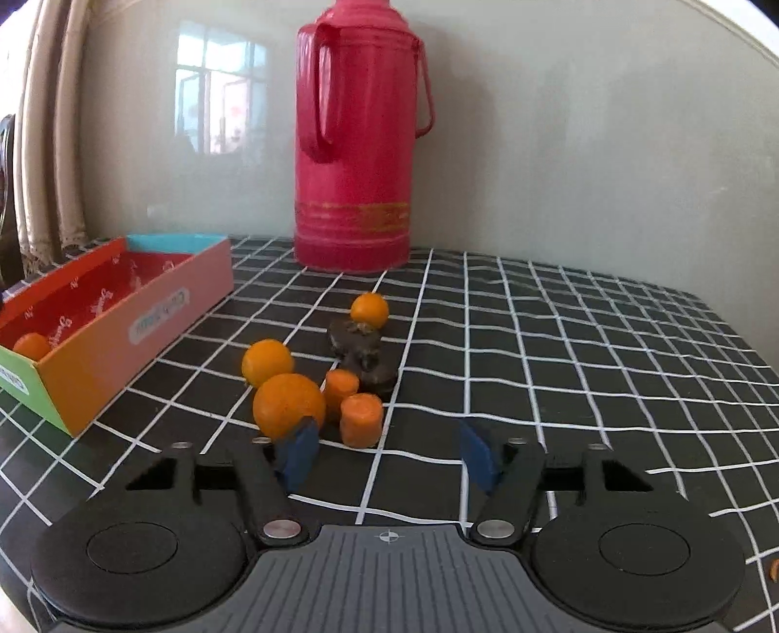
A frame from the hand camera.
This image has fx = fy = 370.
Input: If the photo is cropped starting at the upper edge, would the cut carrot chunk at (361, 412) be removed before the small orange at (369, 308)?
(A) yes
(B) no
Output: (B) no
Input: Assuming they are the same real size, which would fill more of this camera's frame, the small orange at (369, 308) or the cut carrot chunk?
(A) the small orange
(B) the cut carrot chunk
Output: (B) the cut carrot chunk
